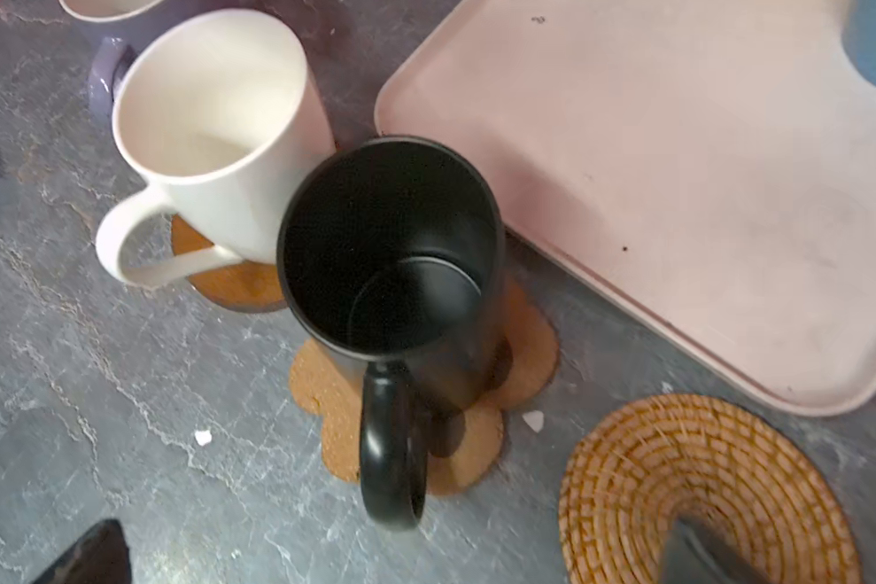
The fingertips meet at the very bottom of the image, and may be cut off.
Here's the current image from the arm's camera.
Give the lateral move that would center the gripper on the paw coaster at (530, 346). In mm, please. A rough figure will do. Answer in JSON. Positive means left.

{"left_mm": -70}

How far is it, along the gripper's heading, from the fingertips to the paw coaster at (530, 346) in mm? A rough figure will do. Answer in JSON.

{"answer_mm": 161}

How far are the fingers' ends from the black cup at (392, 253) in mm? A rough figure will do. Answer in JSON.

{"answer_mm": 191}

